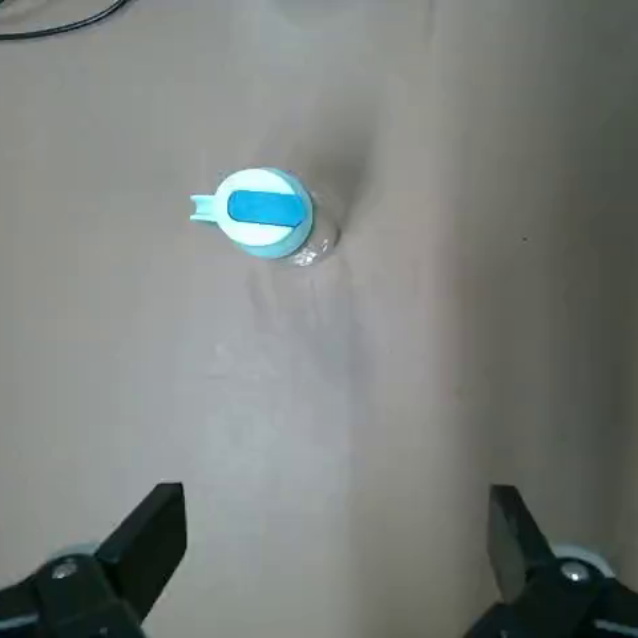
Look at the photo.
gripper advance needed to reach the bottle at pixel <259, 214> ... 21 cm
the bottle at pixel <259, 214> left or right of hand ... left
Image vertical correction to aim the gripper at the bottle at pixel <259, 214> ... up
